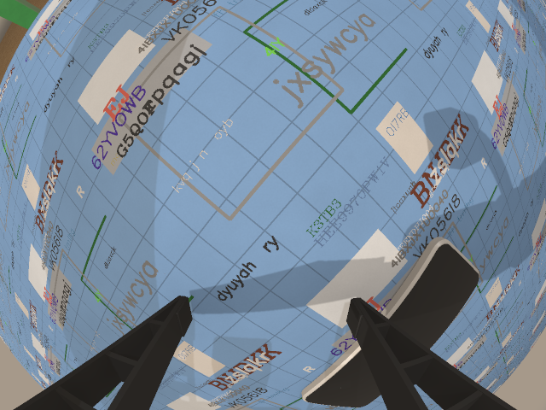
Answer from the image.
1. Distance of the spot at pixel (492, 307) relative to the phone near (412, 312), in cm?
13.5 cm
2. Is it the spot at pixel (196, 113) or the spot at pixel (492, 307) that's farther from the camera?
the spot at pixel (492, 307)
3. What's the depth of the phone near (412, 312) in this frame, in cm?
9.5 cm
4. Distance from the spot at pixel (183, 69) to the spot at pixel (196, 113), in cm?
2.5 cm
